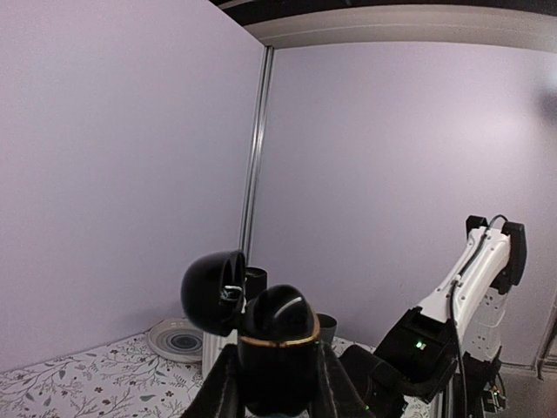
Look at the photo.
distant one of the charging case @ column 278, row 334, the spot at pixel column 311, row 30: spot at pixel column 311, row 30
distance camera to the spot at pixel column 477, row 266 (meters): 0.306
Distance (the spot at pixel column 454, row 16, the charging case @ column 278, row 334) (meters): 2.121
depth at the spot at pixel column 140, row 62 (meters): 0.591
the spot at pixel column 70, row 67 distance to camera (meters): 0.447
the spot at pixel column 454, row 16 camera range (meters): 1.381
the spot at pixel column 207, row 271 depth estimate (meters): 0.072
